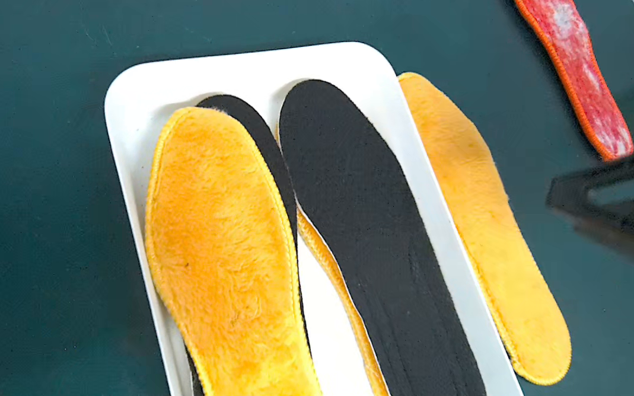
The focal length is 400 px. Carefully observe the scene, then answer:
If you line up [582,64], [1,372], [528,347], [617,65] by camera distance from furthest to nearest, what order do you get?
1. [617,65]
2. [582,64]
3. [528,347]
4. [1,372]

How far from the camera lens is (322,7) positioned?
1.050ft

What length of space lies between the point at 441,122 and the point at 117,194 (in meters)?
0.24

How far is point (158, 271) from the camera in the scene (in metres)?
0.19

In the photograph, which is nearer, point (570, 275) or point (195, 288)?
point (195, 288)

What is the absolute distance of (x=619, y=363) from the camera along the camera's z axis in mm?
326

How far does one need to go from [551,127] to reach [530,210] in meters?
0.09

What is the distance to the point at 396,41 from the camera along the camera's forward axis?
340 millimetres

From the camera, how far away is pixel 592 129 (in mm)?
388

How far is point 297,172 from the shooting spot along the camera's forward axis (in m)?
0.24

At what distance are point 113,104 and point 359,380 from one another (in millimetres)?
201

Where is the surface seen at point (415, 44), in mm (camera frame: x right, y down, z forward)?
(80, -119, 347)

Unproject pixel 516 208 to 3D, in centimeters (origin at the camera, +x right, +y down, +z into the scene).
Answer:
(15.6, 0.9, 33.4)

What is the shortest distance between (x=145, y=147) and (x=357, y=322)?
15.6 cm

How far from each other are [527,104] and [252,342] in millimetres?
318

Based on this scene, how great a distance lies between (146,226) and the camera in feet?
0.65

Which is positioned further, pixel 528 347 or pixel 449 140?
pixel 449 140

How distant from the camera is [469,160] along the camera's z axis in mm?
326

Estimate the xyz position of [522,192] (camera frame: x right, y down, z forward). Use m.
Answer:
(0.164, -0.003, 0.342)

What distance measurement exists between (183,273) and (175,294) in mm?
10

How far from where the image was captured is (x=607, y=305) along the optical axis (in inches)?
13.35

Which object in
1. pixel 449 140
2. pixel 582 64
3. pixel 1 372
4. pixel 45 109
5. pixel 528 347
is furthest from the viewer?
pixel 582 64
